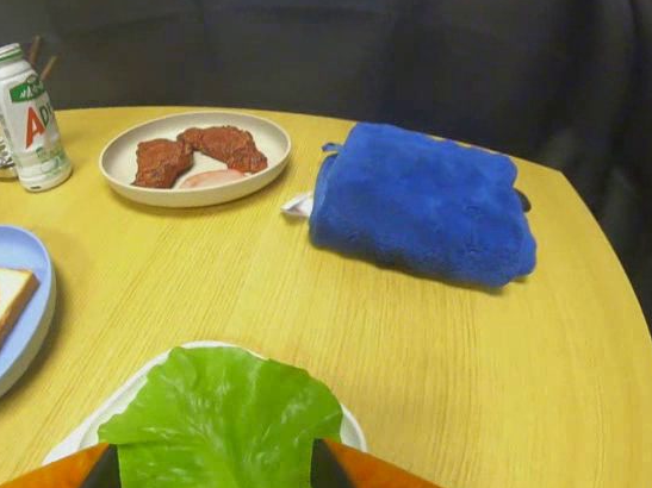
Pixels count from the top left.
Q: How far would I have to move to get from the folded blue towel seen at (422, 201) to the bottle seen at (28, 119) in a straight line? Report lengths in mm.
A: 380 millimeters
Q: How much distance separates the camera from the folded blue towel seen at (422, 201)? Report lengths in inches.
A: 11.3 inches
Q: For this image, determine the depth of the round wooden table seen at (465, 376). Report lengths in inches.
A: 8.7 inches
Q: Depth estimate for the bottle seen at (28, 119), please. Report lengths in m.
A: 0.295 meters
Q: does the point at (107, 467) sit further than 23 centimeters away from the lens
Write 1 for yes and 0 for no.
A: 0
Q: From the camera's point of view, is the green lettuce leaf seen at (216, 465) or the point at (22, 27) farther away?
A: the point at (22, 27)
